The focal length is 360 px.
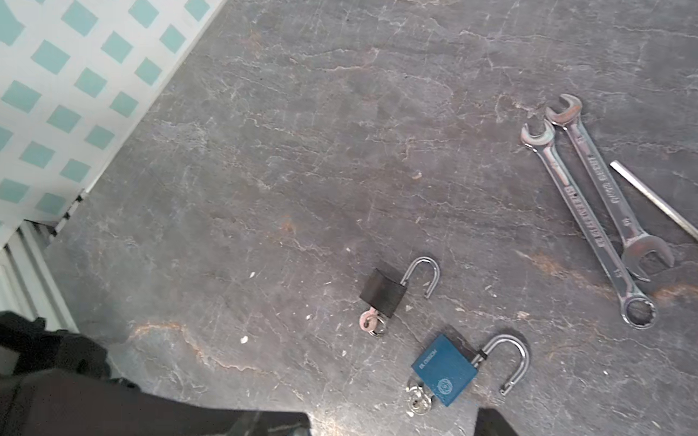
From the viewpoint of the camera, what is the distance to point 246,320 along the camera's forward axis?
0.363 metres

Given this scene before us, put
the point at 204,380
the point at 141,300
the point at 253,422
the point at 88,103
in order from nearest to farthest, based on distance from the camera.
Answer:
1. the point at 253,422
2. the point at 204,380
3. the point at 141,300
4. the point at 88,103

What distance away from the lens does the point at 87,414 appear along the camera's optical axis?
104 mm

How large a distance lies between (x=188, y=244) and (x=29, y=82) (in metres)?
0.304

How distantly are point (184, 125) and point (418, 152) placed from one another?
12.51 inches

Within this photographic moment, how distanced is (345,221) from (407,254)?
0.070 metres

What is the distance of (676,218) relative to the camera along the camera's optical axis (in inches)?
9.40

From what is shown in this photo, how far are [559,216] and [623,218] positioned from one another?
0.135 feet

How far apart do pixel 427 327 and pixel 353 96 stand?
0.772ft

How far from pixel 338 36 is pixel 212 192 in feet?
0.729

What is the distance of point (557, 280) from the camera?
26.1 cm

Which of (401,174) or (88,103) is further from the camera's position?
(88,103)

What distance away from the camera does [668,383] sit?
8.59 inches

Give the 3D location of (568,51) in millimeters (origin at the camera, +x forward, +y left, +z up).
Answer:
(308, -191, 135)

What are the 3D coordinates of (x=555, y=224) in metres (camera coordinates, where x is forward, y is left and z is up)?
(0.273, -0.161, -0.005)

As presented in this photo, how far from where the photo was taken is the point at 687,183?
0.803 feet

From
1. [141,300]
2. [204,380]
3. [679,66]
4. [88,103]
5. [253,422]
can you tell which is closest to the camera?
[253,422]

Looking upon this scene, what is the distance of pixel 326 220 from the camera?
359 mm

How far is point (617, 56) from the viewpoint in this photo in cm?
29.0

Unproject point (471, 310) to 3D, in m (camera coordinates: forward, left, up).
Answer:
(0.280, -0.098, -0.069)

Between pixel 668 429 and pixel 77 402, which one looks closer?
pixel 77 402

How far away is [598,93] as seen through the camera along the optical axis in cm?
28.7

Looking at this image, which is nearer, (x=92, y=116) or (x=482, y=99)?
(x=482, y=99)
